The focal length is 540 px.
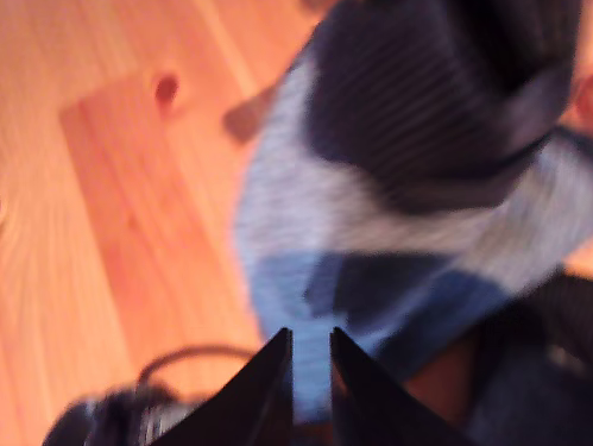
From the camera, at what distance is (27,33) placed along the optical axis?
0.299 metres

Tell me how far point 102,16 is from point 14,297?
0.154 meters

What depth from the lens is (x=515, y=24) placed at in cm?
8.5

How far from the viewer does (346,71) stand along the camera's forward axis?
0.326ft

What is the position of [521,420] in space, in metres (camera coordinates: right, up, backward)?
(0.064, -0.056, -0.154)

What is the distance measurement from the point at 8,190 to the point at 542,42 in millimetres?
248

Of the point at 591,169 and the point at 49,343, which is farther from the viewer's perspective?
the point at 49,343

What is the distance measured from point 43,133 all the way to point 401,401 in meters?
0.238

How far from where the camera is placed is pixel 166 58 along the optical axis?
269 mm

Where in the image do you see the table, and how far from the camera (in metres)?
[58, 182], 0.255 metres

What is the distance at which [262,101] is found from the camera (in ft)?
0.808

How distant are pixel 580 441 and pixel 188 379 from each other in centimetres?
13.2

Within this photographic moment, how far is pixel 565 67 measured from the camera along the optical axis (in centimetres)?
8.4

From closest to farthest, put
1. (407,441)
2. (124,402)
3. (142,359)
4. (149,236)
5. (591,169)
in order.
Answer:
(407,441), (591,169), (124,402), (142,359), (149,236)

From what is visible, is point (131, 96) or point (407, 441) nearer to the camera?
point (407, 441)

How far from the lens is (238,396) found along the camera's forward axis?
0.095 m

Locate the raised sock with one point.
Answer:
(390, 218)

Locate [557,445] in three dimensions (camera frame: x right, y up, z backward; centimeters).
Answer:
(7.1, -6.0, -14.6)

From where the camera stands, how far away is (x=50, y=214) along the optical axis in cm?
24.9
